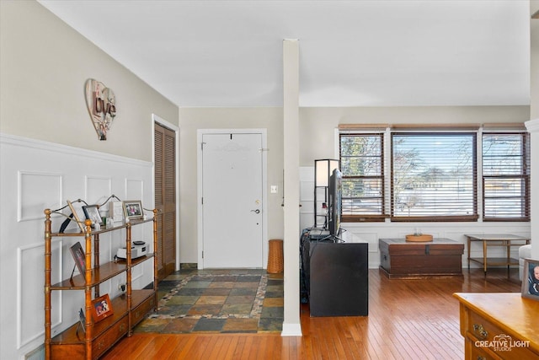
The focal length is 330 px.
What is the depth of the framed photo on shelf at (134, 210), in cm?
318.9
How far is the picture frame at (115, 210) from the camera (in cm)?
292.0
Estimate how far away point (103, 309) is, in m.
2.607
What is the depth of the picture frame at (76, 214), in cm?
229.1
